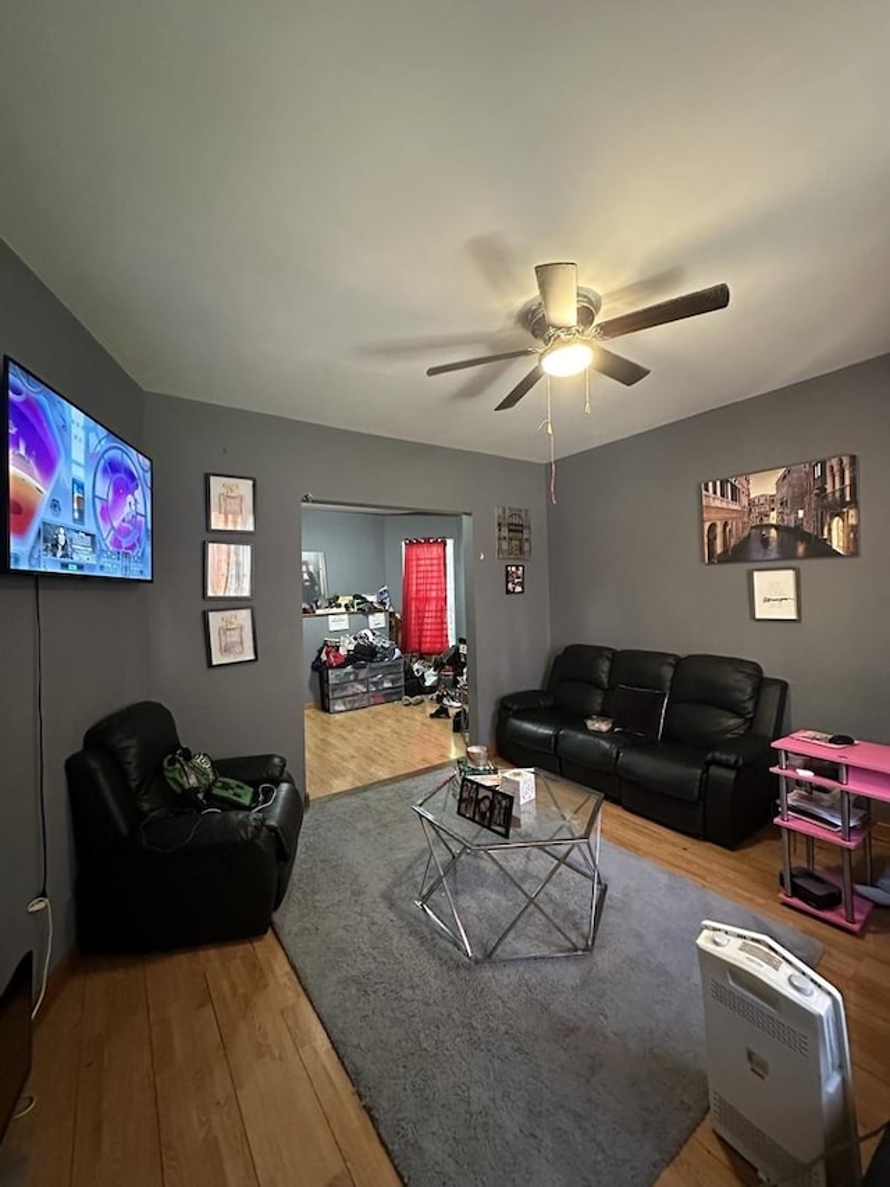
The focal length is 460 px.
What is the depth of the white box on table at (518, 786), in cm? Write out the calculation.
Endpoints: (519, 768), (519, 805)
True size ≈ 17.5 cm
Apparent size = 805 − 768 = 37 px
Distance from the camera = focal length × true size / apparent size = 460 × 17.5 / 37 = 217.6 cm
